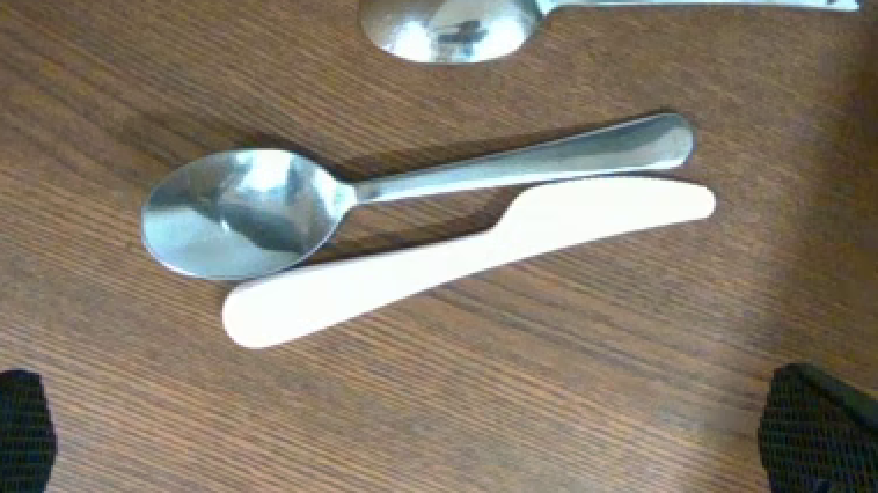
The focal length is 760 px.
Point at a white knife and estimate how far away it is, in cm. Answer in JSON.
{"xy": [288, 304], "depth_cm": 24.7}
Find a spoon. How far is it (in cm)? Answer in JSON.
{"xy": [459, 5], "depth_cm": 26.5}
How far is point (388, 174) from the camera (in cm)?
26.0
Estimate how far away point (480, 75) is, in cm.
26.8
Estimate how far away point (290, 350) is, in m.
0.249
